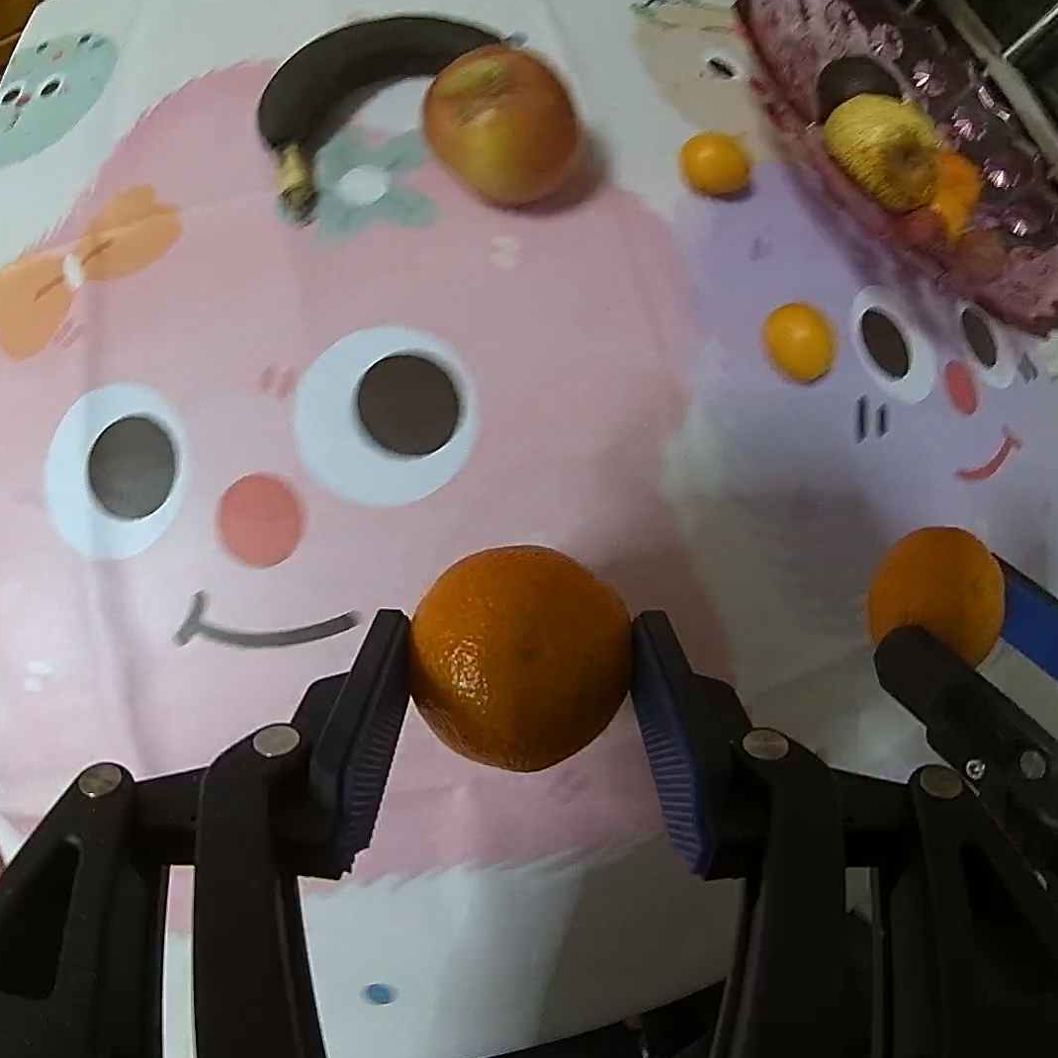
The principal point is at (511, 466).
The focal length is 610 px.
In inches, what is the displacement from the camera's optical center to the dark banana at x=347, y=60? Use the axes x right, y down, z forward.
(-3.0, -7.4, 8.8)
